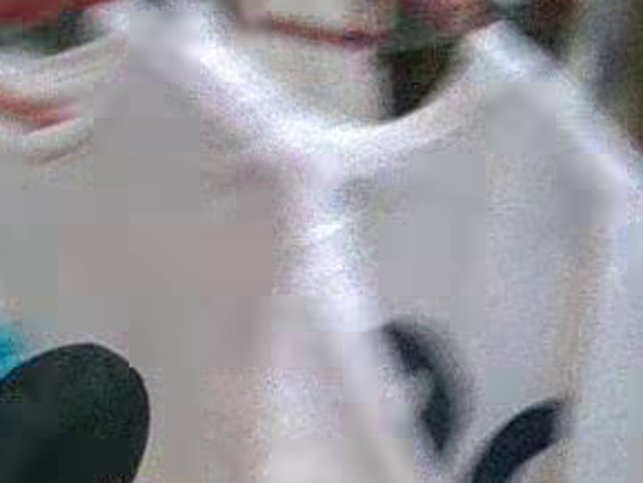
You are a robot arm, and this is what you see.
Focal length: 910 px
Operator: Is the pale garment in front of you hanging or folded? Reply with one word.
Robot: Hanging
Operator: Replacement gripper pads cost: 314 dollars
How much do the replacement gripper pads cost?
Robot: The replacement gripper pads cost 314 dollars.
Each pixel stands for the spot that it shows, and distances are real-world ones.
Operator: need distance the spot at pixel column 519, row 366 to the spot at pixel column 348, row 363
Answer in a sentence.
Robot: A straight line from the spot at pixel column 519, row 366 to the spot at pixel column 348, row 363 would be 11.0cm long.
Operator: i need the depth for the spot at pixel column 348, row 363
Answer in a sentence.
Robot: In this image, the depth of the spot at pixel column 348, row 363 is roughly 30.4cm.
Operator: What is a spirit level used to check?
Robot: Whether a surface is level or plumb
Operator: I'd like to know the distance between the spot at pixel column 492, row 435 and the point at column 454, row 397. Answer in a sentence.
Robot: From the spot at pixel column 492, row 435 to the point at column 454, row 397 it is 2.4cm.
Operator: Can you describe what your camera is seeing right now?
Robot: I see a close view of pale, whitish fabric that looks like a garment with a curved neckline, with dark curved shapes on or in front of it. More light fabric is at the left, along with a dark rounded shape and a bit of blue at the lower left. There are reddish areas along the top.
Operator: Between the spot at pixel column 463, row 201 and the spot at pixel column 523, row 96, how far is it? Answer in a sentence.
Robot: distance from the spot at pixel column 523, row 96 to the spot at pixel column 463, row 201 is roughly 4.9cm
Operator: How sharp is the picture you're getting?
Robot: It's blurry and grainy, with blocky compression marks.
